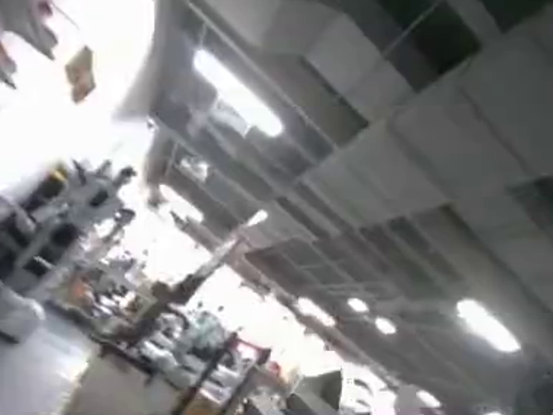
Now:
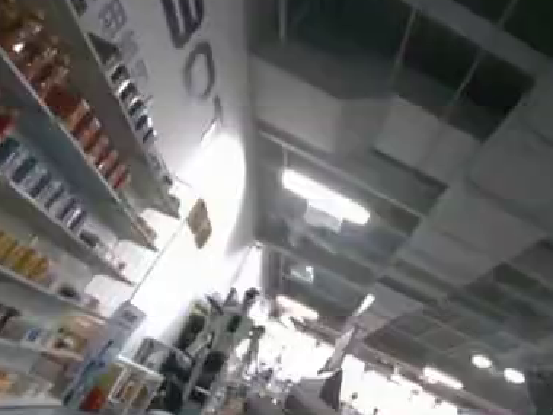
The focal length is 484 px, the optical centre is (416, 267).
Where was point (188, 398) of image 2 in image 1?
[23, 266]
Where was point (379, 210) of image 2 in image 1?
[293, 126]
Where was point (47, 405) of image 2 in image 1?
out of view
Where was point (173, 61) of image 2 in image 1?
out of view
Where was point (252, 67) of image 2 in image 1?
out of view
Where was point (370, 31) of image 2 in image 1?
out of view
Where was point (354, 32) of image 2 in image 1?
out of view
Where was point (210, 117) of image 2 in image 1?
out of view
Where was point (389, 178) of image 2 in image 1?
[312, 96]
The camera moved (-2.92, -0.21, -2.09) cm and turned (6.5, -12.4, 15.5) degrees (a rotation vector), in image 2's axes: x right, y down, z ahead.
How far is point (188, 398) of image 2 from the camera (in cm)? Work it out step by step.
Match in image 1: (23, 266)
Lens distortion: too large to triangulate
Depth by eye ≈ 474.4 cm
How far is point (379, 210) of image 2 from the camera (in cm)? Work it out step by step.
Match in image 1: (293, 126)
Lens distortion: small
With the camera's turn undone = (293, 126) rotated by (-6.5, 12.4, -15.5) degrees = (377, 209)
Parallax in x = 377 - 379 = -2 px, too small to triangulate
Depth by eye ≈ 711.8 cm
